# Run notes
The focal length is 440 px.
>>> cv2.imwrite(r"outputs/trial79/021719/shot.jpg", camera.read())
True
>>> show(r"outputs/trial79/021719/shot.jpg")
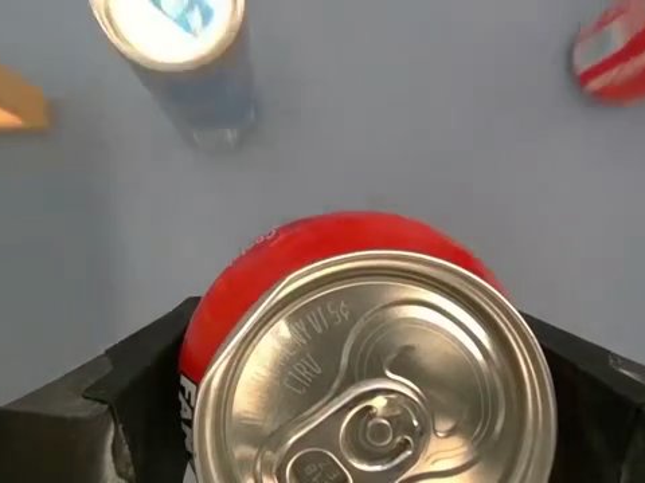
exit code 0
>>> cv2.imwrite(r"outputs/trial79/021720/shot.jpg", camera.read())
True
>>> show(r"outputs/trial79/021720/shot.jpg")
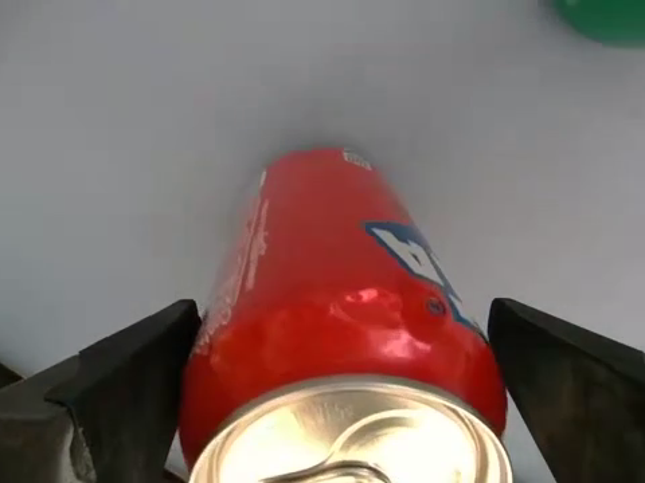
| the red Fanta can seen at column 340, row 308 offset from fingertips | 0.4 cm left / 2.0 cm up / 3.1 cm back |
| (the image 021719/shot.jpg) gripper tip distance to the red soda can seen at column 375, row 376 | 3.8 cm |
